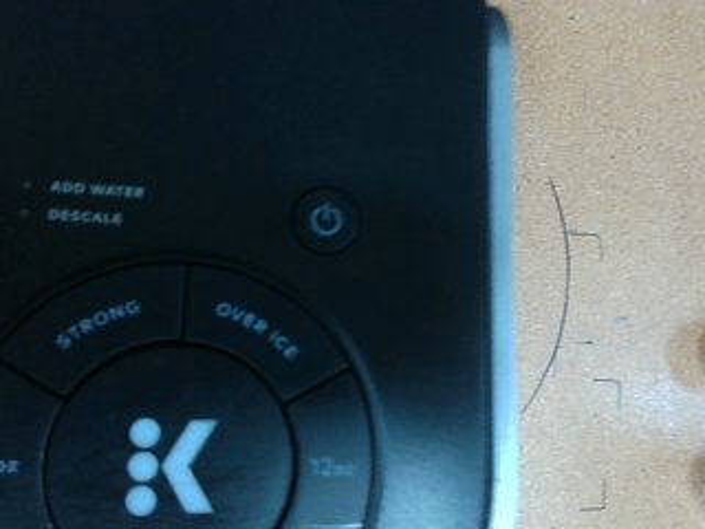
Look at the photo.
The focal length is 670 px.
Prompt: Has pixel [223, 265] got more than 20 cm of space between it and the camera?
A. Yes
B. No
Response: B

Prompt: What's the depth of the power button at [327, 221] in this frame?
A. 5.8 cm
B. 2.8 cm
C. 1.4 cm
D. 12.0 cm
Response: D

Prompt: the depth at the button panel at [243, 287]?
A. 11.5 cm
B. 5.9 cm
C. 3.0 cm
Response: A

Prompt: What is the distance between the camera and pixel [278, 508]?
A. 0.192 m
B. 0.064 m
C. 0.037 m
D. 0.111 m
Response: D

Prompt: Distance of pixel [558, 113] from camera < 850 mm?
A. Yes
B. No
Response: A

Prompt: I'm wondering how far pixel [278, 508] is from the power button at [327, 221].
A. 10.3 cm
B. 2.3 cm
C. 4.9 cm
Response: C

